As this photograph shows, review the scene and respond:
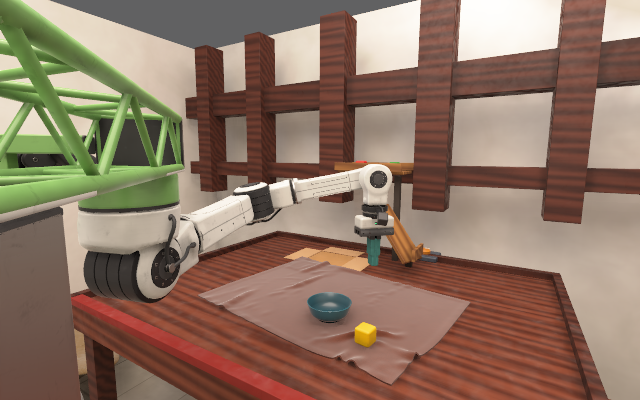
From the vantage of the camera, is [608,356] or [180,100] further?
[180,100]

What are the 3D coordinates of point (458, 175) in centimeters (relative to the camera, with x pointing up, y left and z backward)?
(12.3, -69.5, -163.1)

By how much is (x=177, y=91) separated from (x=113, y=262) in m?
2.459

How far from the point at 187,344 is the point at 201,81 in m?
2.046

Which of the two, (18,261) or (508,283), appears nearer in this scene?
(18,261)

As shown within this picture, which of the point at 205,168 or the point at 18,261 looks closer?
the point at 18,261

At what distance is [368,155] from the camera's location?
2204 mm

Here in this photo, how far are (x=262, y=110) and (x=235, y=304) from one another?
139.0cm

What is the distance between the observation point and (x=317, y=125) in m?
2.382

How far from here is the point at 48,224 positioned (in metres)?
0.167

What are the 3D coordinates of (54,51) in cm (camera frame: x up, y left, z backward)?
(8.5, 15.1, -18.5)

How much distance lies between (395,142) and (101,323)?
1.769 metres

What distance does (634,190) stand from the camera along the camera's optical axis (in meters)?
1.302

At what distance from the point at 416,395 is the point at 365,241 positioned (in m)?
1.552

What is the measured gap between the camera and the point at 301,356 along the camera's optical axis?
2.919 ft

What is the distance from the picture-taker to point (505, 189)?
1811 millimetres

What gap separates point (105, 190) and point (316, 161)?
220.0 cm

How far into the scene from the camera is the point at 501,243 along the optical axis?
6.073 feet

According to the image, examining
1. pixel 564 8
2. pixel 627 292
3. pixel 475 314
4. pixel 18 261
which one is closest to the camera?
pixel 18 261

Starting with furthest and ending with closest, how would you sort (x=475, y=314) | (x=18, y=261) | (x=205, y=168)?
(x=205, y=168) > (x=475, y=314) > (x=18, y=261)

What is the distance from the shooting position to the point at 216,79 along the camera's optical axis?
96.29 inches

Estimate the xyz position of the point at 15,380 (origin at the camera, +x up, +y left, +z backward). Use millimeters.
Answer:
(-77, 131, -139)

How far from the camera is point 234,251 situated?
1.868 metres
